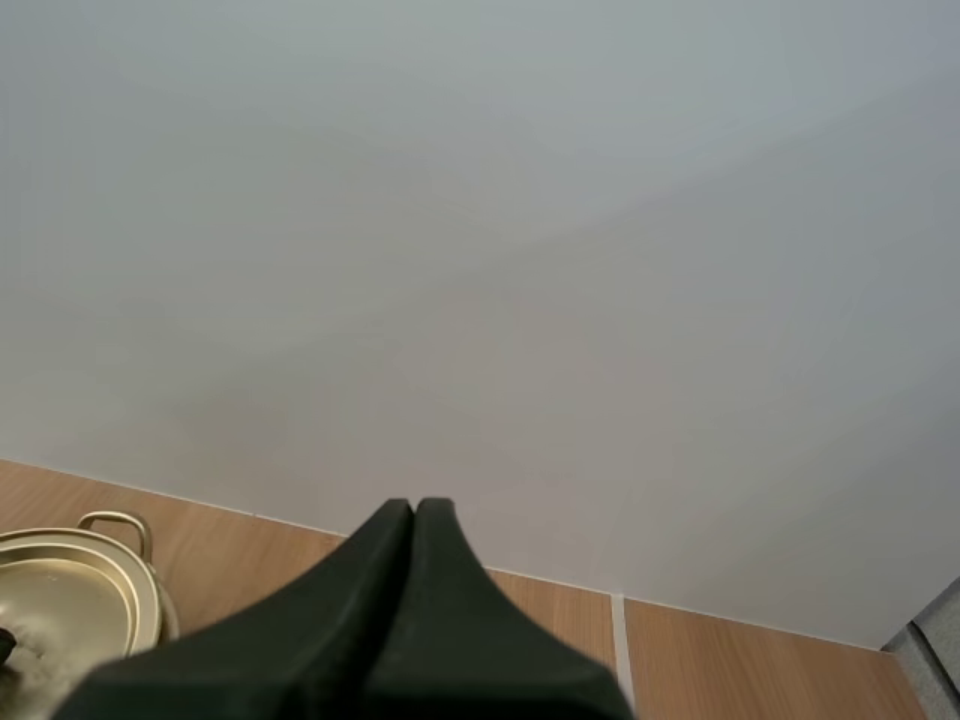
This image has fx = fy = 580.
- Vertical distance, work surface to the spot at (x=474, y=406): 186 mm
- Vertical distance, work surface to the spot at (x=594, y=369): 242 mm
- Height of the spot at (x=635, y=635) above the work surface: 0 mm
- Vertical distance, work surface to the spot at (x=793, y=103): 429 mm
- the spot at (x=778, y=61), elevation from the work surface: 446 mm
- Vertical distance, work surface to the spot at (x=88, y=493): 0 mm
